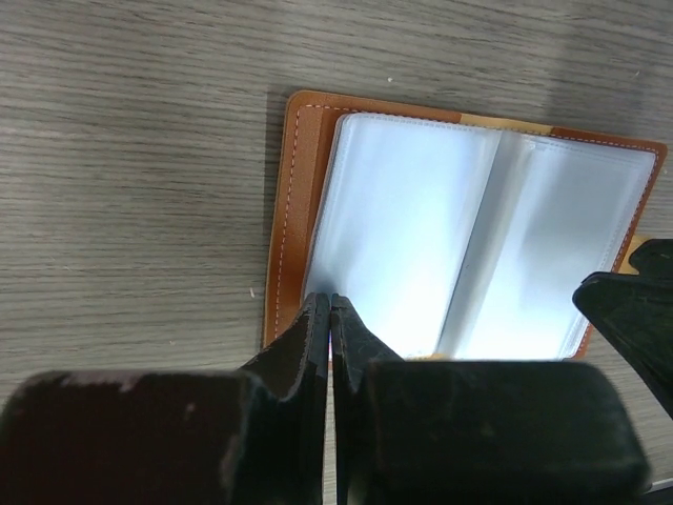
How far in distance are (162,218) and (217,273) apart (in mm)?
25

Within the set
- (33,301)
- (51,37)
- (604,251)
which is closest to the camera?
(51,37)

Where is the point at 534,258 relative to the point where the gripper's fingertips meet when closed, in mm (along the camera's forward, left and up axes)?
(13, -81, 17)

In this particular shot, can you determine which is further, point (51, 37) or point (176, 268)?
point (176, 268)

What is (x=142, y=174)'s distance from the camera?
12.0 cm

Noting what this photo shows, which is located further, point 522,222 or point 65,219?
point 522,222

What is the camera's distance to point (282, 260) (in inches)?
5.59

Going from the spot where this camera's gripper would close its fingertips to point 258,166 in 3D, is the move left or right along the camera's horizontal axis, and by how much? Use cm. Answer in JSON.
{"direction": "left", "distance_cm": 2.2}

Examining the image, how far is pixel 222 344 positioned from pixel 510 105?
0.14 m

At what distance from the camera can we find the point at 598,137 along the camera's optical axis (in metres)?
0.16

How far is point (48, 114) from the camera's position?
108 millimetres

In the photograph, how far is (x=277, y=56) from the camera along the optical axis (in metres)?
0.12

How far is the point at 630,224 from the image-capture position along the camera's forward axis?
173 millimetres

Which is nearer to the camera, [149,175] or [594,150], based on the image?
[149,175]

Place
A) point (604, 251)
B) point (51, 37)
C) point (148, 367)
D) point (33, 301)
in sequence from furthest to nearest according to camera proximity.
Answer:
point (604, 251) → point (148, 367) → point (33, 301) → point (51, 37)

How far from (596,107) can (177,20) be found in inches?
6.08

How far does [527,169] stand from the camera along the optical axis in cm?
14.7

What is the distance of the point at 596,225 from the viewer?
16.4 cm

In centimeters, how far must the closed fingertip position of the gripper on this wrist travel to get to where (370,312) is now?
1.9

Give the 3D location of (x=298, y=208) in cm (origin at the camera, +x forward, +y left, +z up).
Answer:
(13.6, 1.3, 1.5)

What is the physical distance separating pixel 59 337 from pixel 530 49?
0.19 meters

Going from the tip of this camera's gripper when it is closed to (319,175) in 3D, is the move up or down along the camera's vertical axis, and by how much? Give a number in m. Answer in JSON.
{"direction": "up", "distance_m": 0.044}

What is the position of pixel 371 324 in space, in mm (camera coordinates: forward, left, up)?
(162, -13, -27)

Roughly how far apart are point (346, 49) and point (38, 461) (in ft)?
0.41

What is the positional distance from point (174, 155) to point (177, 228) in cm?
2.3

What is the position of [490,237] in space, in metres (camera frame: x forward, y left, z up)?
(0.155, -0.058, 0.007)

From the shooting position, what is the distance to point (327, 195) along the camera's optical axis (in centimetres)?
13.6
